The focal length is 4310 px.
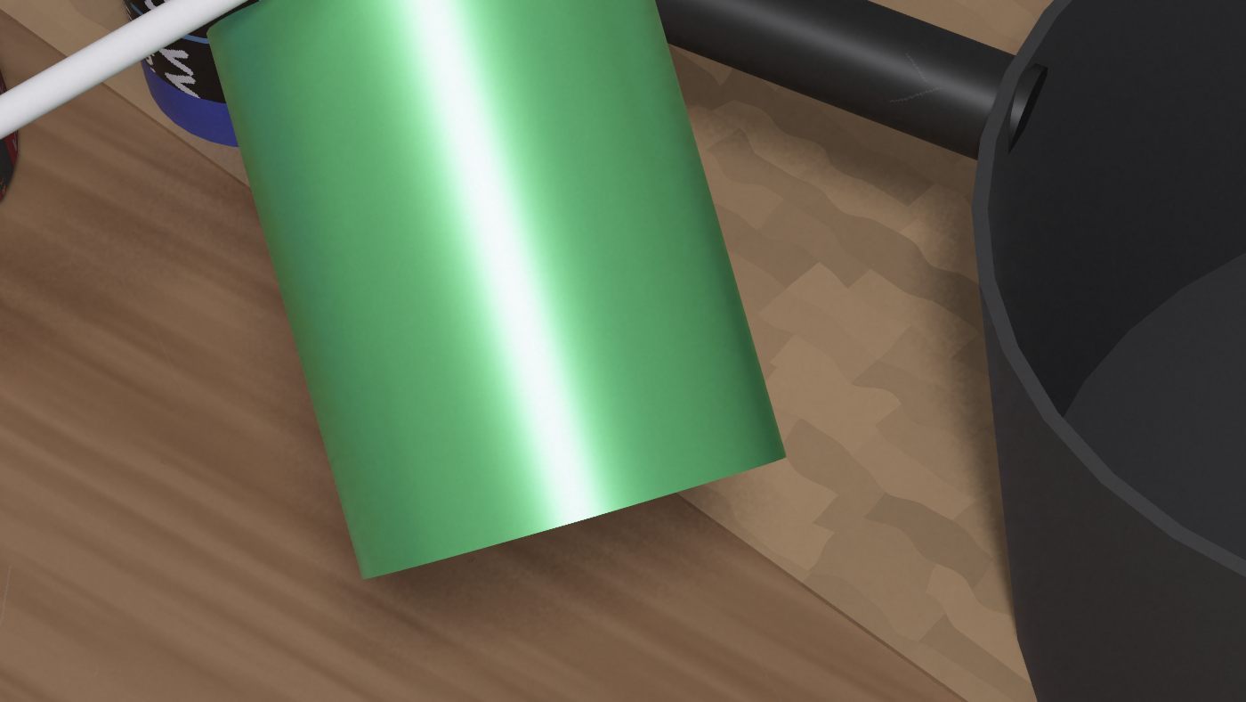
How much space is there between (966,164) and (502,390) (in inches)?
12.38

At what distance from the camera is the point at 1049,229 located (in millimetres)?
865

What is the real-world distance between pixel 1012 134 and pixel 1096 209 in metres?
0.07

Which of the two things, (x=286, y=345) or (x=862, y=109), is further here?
(x=286, y=345)

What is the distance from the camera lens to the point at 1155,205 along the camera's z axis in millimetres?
902

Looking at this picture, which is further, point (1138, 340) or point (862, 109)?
point (1138, 340)

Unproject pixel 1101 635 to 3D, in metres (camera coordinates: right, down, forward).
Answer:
(0.089, 0.053, 0.802)

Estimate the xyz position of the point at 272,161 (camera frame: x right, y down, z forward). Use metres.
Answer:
(-0.056, -0.030, 0.684)

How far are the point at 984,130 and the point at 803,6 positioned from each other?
4.4 cm

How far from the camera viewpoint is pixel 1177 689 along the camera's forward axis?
788mm

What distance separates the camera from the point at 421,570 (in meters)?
0.91

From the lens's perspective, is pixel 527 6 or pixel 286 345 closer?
pixel 527 6

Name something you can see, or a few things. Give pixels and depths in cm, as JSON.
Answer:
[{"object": "mug", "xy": [493, 262], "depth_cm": 66.7}]

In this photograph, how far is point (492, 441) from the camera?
66.7cm

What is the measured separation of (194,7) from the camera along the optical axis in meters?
0.66

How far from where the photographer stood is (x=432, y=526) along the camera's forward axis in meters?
0.67

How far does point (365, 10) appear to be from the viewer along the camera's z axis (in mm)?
669

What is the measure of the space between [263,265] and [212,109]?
40mm
